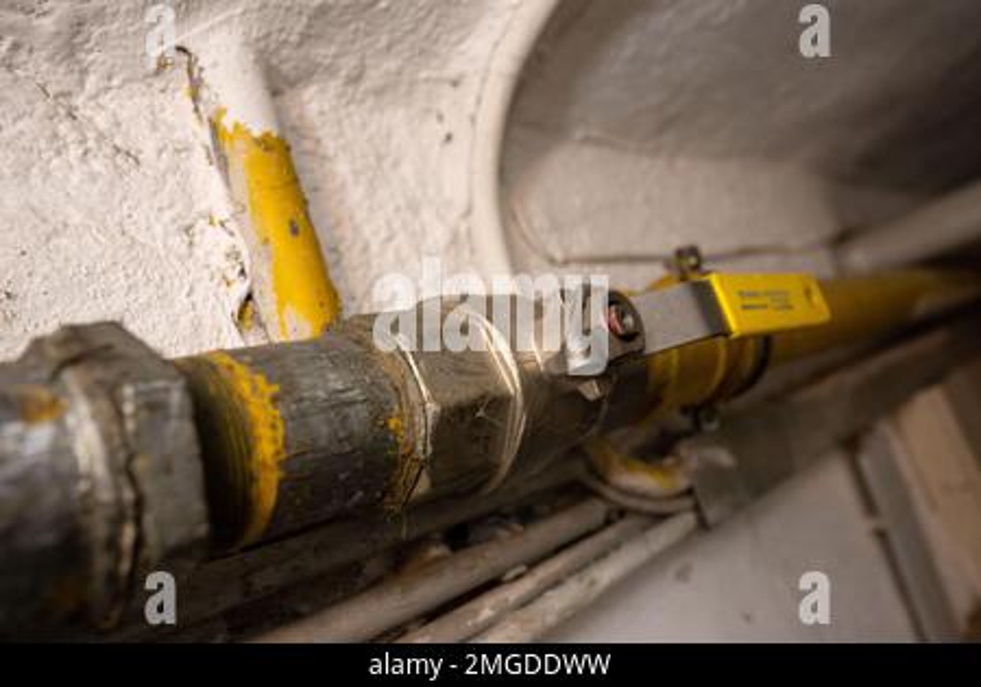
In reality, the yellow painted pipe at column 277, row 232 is 0.032 m wide.
